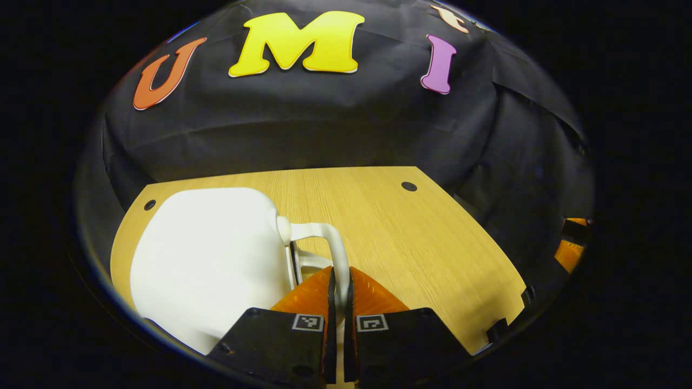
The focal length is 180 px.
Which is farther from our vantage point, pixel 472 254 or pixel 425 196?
pixel 425 196

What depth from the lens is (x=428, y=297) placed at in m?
0.23

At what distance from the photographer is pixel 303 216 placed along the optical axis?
1.181 feet

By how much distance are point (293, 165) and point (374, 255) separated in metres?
0.39

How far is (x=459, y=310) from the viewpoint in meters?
0.20

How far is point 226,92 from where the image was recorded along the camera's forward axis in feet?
0.97

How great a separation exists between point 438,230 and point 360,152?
14.38 inches

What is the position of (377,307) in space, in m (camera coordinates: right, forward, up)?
(0.019, 0.080, -0.071)

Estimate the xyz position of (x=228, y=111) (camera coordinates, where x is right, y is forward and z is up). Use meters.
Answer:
(-0.317, 0.338, 0.271)

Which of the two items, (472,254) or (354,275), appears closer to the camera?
(354,275)

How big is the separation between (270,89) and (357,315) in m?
0.52

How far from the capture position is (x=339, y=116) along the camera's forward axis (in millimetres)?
450

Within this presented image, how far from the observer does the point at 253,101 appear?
1.136ft

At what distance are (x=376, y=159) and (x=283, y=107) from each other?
365mm

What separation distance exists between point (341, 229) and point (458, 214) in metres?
0.39

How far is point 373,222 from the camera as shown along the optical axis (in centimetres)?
37.2

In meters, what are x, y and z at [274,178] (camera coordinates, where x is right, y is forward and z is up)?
(-0.202, 0.471, 0.068)

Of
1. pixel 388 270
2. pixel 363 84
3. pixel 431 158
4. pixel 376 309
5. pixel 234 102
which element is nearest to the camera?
pixel 376 309

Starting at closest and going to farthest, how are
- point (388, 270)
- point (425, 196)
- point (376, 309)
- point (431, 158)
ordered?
point (376, 309), point (388, 270), point (425, 196), point (431, 158)

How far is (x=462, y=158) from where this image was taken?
2.308ft

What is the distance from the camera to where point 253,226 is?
139mm

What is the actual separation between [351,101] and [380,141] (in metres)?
0.18
